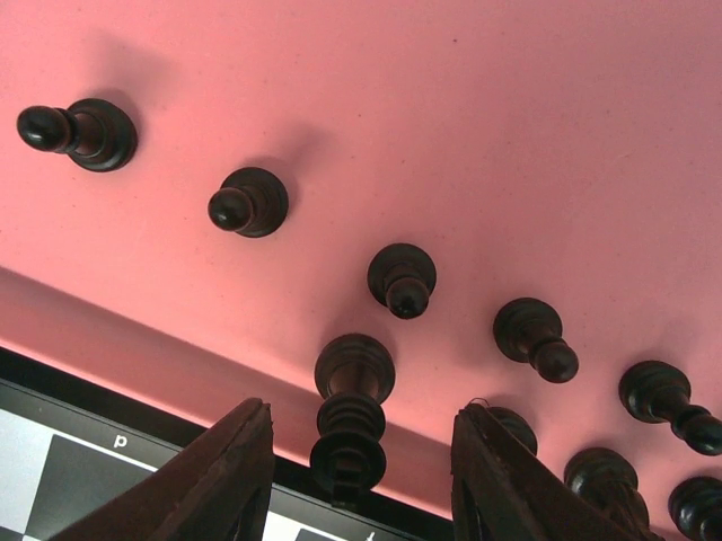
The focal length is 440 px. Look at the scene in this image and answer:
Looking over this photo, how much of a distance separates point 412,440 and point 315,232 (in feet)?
0.194

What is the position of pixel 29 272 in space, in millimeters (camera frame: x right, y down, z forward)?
(-82, 1, 108)

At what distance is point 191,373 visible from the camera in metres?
0.108

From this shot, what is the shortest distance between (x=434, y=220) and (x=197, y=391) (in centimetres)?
7.0

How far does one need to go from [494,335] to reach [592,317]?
0.080 ft

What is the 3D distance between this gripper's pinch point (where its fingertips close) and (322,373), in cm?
1.8

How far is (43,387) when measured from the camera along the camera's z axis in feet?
0.332

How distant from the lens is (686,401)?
100mm

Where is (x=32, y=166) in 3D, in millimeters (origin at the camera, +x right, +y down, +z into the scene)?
(-77, -24, 102)

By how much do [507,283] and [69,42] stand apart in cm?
11.2

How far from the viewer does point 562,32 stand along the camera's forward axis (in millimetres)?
92

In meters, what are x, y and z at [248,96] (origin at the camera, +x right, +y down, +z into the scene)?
(-0.025, -0.038, 0.097)

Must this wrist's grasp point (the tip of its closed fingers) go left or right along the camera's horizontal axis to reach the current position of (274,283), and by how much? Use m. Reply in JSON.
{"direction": "left", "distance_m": 0.022}

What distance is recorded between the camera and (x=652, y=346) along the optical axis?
0.108 m

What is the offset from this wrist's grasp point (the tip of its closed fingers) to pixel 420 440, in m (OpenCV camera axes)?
(0.014, 0.011, 0.020)

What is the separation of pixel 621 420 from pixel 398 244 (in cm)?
7.5

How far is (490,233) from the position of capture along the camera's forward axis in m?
0.103

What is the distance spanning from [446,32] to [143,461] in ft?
0.393

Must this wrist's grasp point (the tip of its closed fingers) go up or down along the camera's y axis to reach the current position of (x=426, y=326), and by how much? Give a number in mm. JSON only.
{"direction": "up", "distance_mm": 20}

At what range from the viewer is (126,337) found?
0.109 metres

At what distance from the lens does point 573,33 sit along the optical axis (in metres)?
0.092

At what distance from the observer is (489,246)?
0.104m

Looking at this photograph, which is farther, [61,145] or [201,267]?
[201,267]

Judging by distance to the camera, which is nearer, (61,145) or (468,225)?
(61,145)

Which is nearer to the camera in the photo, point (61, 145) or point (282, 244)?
point (61, 145)
